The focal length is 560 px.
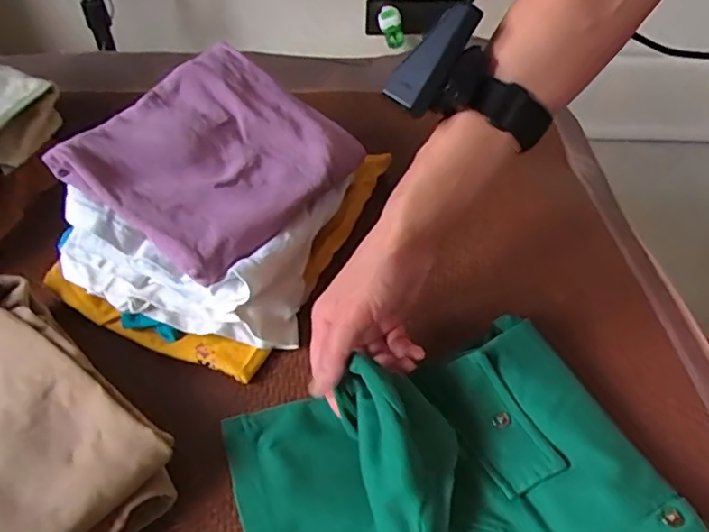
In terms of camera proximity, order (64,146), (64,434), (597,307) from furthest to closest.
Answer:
(597,307), (64,146), (64,434)

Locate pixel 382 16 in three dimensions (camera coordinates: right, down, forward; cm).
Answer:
(6.7, -60.9, 137.3)

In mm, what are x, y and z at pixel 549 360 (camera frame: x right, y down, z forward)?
(143, 69, 410)

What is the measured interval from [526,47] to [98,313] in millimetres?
363

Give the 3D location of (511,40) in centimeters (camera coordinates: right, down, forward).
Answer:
(9.5, -13.6, 33.9)

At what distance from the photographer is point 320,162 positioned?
1.514 feet

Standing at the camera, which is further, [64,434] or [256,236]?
[256,236]

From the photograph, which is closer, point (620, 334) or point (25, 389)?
point (25, 389)

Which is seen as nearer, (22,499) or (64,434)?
(22,499)

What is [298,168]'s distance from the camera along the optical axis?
0.451 m

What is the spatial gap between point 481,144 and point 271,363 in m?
0.223

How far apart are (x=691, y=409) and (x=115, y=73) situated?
0.759 metres

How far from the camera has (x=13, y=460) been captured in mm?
323

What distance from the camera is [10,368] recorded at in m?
0.367

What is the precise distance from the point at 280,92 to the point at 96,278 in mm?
222

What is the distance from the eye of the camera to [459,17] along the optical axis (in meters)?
0.328

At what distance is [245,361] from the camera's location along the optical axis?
0.421m

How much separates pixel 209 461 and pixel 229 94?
288mm

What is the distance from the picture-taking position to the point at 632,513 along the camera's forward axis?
33.3cm

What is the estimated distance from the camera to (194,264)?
0.369 meters

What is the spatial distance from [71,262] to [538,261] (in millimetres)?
395

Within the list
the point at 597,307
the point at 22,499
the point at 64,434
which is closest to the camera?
the point at 22,499

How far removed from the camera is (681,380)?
43.5cm
